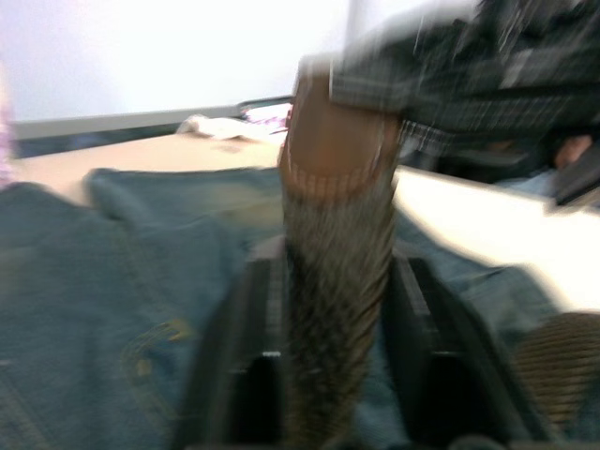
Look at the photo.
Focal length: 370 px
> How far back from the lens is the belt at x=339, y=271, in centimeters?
7.8 cm.
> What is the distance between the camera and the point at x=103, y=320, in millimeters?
207 mm.
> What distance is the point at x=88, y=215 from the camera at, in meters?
0.305 m.
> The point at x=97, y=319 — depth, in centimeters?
20.8 cm.
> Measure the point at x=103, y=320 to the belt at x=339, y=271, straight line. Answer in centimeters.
18.2 cm.
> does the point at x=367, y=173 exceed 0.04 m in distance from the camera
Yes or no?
Yes.
